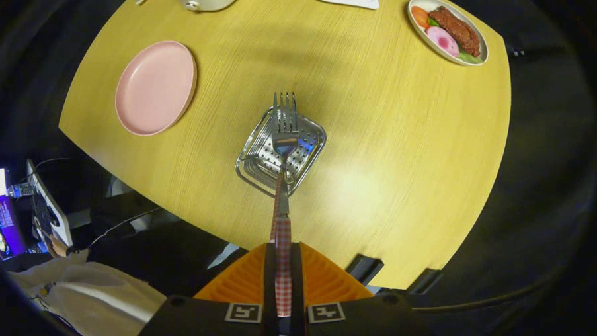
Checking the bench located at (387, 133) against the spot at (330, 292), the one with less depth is the spot at (330, 292).
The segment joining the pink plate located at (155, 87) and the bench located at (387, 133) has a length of 42.6 cm.
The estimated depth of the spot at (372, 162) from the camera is 32.0 cm.
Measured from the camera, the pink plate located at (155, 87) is 32.3 cm away.
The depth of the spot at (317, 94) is 31.5 cm.
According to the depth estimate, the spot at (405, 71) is 29.7 cm from the camera.
